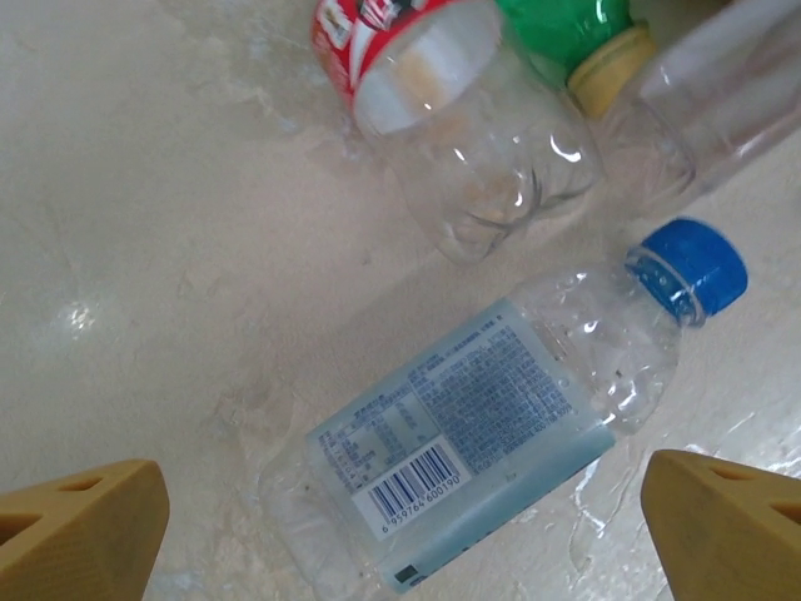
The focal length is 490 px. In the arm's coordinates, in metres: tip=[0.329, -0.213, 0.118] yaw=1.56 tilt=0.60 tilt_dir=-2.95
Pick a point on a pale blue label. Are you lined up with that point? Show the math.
Pale blue label: at (476, 438)
Spot straight below the gripper: (421, 438)
Error right in the image ≈ 0.015 m
Error up in the image ≈ 0.000 m
Image right, in the arm's axes = (cos(yaw), sin(yaw)) = (cos(1.56), sin(1.56)) = (0.011, 1.000)
Image up, in the arm's axes = (-sin(yaw), cos(yaw)) = (-1.000, 0.011)
Move = error right × image right + error up × image up = 0.015 × (0.011, 1.000) + 0.000 × (-1.000, 0.011) = (0.000, 0.015) m
Target = tip + move = (0.329, -0.213) + (0.000, 0.015) = (0.329, -0.198) m
Distance to move = √(0.000² + 0.015²) = 0.015 m
Lined up (within 0.02 m)? 0.015 < 0.02, so yes
